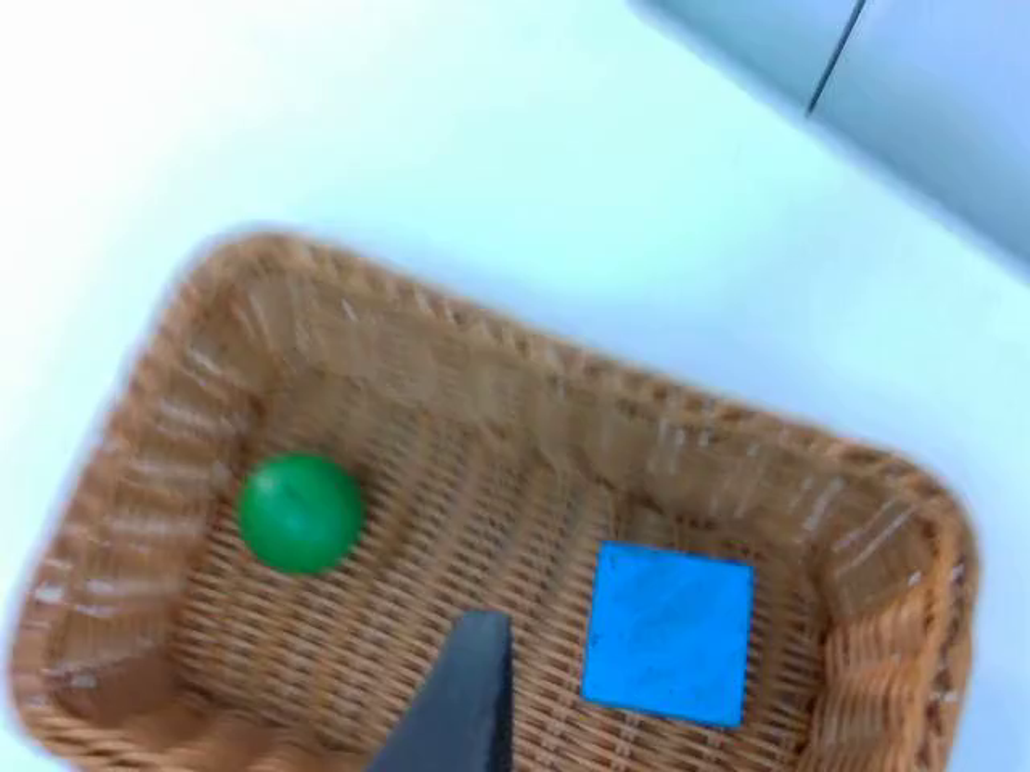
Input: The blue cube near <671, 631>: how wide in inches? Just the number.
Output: 1.9
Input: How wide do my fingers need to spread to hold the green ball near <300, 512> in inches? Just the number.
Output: 1.7
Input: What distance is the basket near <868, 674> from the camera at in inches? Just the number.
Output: 13.1
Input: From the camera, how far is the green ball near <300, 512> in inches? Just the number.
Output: 13.1
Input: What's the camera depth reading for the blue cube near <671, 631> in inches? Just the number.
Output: 11.9
